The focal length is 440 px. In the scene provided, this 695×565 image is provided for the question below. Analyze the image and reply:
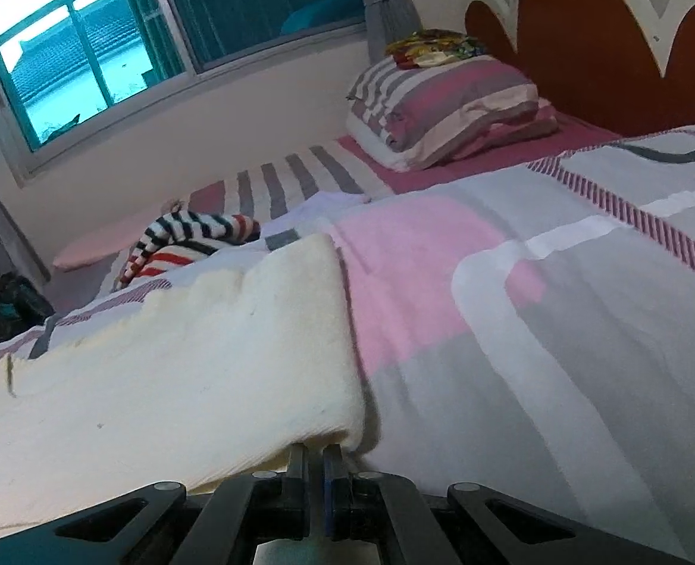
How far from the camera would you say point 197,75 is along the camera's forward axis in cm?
161.4

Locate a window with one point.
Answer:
[77,43]

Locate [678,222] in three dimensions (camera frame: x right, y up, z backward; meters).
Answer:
(0.221, 0.050, -0.235)

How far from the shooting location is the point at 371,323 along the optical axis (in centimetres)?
22.2

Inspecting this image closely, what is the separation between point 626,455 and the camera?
0.12 meters

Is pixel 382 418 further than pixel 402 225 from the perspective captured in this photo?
No

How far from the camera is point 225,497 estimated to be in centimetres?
7.8

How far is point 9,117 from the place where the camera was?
145.8 centimetres

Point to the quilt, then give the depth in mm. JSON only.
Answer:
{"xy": [583, 317], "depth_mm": 187}

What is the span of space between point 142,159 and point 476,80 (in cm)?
131.6

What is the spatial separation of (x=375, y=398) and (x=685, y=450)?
0.418 ft

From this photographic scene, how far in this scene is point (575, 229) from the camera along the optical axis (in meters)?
0.26

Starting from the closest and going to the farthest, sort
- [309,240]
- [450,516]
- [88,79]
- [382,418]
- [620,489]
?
1. [450,516]
2. [620,489]
3. [382,418]
4. [309,240]
5. [88,79]

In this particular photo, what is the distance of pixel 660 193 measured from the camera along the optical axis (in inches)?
10.64

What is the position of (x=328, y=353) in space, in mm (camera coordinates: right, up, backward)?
(-9, -33, -202)

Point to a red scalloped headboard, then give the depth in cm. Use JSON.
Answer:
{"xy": [589, 43], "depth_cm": 101.9}

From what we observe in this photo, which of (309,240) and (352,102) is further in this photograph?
(352,102)

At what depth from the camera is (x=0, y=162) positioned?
4.783 ft

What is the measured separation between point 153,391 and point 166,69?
182.4 cm

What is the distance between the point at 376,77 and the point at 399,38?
40.2cm
